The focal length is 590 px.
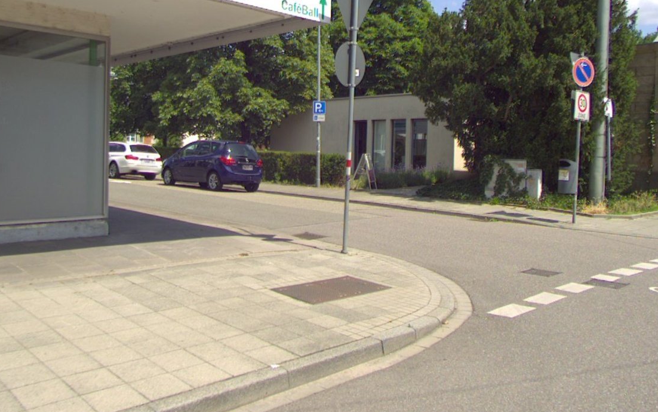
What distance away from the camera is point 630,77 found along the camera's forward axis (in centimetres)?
1602

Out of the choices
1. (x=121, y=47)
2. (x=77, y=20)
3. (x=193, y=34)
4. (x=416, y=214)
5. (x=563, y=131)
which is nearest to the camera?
(x=77, y=20)

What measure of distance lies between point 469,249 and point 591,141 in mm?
8385

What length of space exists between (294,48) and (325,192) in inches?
496

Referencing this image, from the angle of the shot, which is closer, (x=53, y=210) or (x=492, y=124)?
(x=53, y=210)

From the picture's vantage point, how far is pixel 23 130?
7.21 metres

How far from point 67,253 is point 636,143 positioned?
50.9 feet

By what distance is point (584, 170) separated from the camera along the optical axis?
53.3ft

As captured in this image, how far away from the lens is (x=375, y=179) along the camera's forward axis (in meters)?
19.6

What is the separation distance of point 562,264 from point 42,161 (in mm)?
6888

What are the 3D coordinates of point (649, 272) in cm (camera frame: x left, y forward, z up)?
(-385, 774, -75)

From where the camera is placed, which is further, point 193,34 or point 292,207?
point 292,207

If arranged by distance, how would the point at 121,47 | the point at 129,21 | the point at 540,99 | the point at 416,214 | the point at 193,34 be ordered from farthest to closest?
the point at 540,99
the point at 416,214
the point at 121,47
the point at 193,34
the point at 129,21

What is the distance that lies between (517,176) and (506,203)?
83cm

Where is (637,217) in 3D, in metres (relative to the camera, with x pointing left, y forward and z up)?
(-6.93, 14.34, -0.21)

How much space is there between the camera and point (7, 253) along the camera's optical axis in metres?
6.57

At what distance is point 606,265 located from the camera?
8.11m

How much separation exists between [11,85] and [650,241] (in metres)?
10.1

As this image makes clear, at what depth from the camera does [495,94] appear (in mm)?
17115

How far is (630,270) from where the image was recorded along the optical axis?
7.81 m

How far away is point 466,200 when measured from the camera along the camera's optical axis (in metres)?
16.1

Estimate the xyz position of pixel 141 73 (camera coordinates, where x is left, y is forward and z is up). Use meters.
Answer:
(10.92, 33.12, 7.40)

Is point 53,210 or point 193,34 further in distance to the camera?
point 193,34
